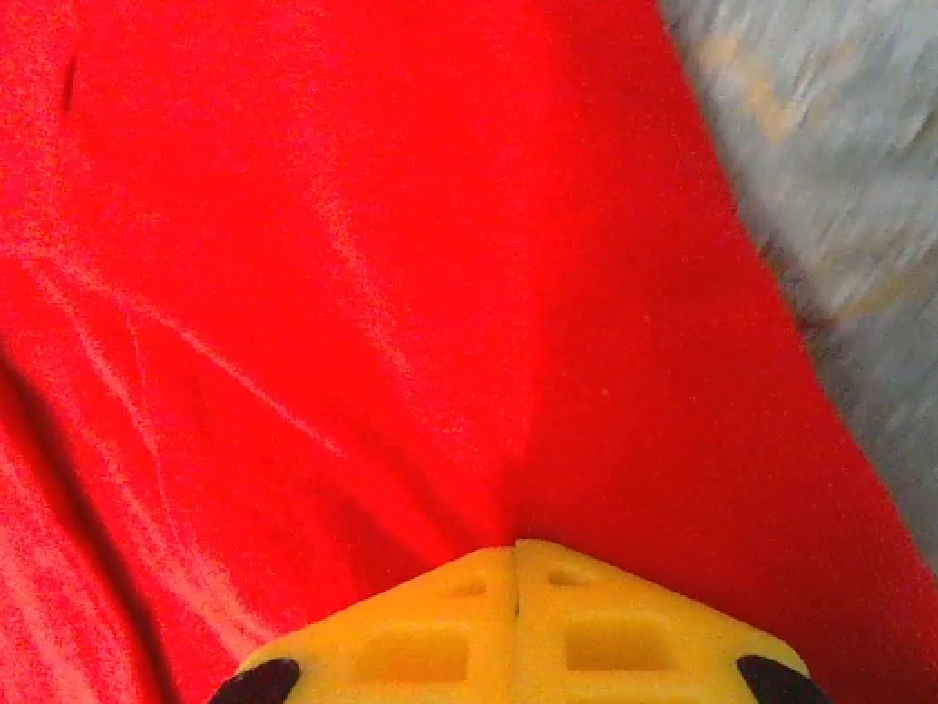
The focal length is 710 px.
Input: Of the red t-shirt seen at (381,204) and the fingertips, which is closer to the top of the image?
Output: The red t-shirt seen at (381,204) is nearer the top of the image than the fingertips.
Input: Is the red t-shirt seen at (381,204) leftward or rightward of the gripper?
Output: Looks like left.
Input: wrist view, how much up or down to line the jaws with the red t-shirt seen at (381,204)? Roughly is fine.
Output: 45 mm up in the wrist view.
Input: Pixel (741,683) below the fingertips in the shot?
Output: Yes.
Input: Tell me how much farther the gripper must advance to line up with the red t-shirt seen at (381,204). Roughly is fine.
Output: About 20 mm.
